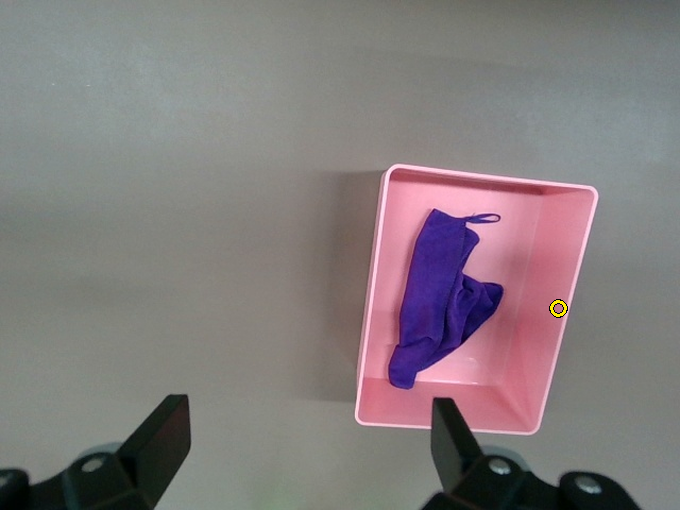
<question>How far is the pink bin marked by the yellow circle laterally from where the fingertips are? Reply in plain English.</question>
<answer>It comes to 277 mm to the right.</answer>
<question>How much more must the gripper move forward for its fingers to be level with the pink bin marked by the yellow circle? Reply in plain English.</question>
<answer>330 mm in the pointing direction.</answer>
